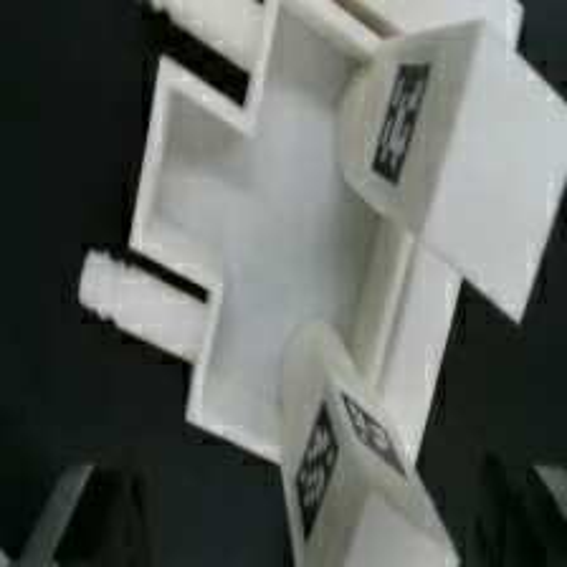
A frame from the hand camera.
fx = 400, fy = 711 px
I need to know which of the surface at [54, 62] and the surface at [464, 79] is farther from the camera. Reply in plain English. I'd go with the surface at [54, 62].
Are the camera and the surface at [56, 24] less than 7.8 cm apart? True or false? false
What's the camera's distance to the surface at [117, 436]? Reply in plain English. About 18.2 cm.
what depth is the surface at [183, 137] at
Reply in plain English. That's 16.5 cm.
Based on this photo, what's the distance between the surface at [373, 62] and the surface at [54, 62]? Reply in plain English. approx 12.2 cm
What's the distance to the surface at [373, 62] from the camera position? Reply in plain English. 14.9 cm from the camera.
